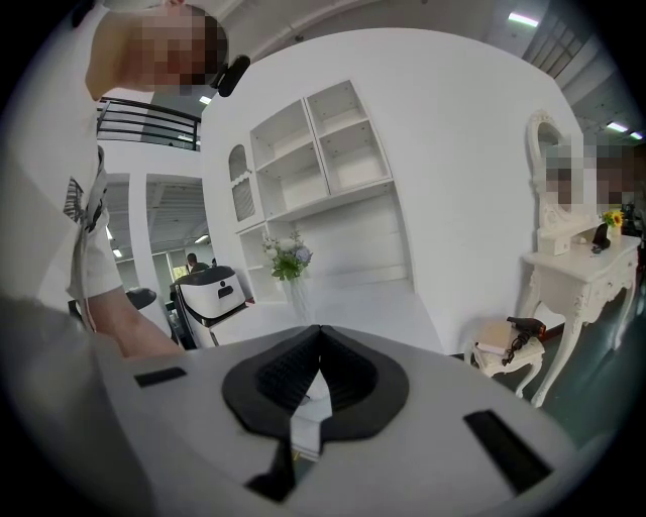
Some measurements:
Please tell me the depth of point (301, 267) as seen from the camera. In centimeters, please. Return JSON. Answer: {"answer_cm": 52.3}
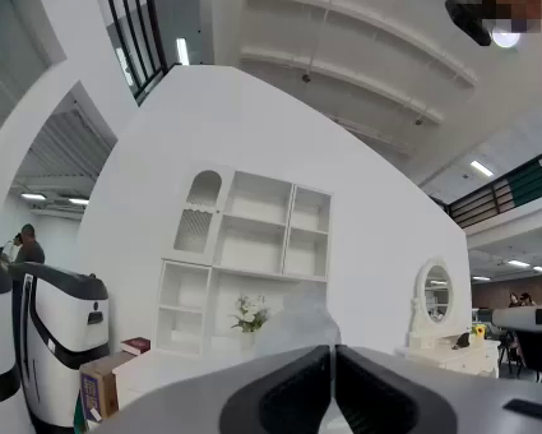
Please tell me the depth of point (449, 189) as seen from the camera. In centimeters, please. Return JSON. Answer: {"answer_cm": 469.5}
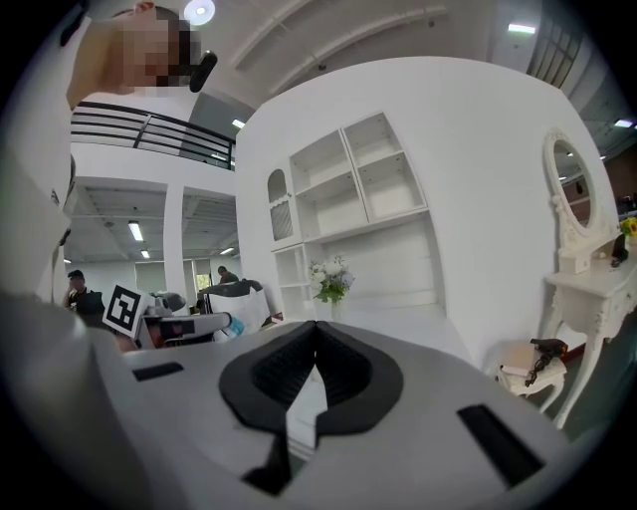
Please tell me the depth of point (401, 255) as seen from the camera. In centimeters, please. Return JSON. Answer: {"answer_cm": 85.5}
